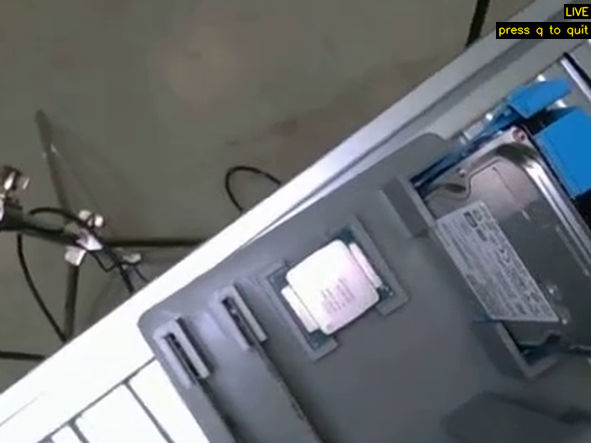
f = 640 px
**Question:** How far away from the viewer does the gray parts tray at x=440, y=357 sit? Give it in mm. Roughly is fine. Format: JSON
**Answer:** {"answer_mm": 365}

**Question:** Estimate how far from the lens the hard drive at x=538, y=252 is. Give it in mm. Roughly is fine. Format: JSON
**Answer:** {"answer_mm": 258}

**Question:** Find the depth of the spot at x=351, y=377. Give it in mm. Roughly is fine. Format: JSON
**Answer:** {"answer_mm": 359}

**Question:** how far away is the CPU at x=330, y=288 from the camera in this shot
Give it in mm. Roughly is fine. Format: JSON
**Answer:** {"answer_mm": 353}

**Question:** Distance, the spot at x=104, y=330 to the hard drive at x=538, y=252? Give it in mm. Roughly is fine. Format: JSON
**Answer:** {"answer_mm": 237}

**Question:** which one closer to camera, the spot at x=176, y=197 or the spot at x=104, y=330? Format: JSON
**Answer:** {"answer": "spot at x=104, y=330"}

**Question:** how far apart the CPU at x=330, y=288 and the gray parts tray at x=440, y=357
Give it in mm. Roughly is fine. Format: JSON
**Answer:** {"answer_mm": 77}

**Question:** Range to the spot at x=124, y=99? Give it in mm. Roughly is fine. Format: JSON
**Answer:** {"answer_mm": 1254}

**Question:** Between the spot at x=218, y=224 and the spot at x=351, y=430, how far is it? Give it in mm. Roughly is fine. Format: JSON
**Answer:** {"answer_mm": 894}

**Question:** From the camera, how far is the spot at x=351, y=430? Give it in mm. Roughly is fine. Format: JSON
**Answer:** {"answer_mm": 355}

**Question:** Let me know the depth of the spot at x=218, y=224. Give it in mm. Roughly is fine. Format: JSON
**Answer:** {"answer_mm": 1224}

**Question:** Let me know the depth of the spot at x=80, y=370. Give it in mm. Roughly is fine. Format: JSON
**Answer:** {"answer_mm": 358}

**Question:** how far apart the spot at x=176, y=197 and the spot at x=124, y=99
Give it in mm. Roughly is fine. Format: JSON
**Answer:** {"answer_mm": 219}

